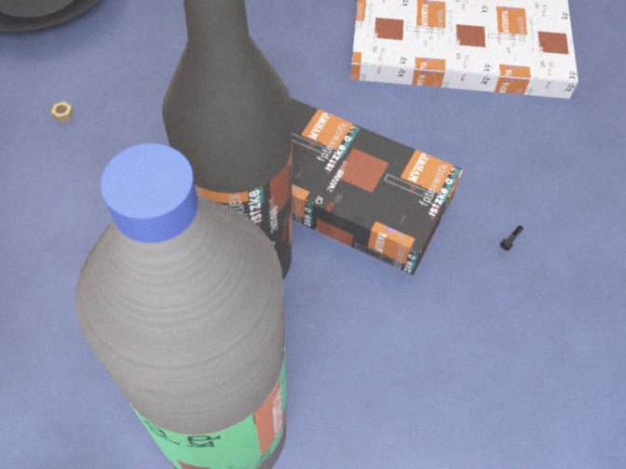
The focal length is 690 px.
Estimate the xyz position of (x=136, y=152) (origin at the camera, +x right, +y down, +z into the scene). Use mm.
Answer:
(-60, -28, 233)

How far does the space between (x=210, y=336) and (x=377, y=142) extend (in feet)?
1.142

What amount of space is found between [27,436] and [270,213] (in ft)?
0.780

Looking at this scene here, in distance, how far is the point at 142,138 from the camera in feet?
2.052

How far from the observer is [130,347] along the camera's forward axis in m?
0.266

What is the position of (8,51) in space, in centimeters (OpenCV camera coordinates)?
(-29.8, -17.9, 67.5)

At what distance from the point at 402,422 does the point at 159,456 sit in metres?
0.174

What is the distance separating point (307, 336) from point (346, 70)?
279 mm

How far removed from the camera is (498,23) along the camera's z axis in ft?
2.225

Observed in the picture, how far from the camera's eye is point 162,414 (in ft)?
1.031

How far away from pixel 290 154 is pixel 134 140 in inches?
9.54

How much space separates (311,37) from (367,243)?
0.826 feet

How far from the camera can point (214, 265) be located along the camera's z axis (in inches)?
10.05

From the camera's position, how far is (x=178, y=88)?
37.7 cm

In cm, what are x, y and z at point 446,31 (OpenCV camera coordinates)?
(12.9, -19.7, 67.1)

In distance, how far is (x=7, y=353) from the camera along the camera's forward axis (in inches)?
20.46

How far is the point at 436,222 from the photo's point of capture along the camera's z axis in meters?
0.545

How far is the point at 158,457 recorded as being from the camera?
0.484 metres
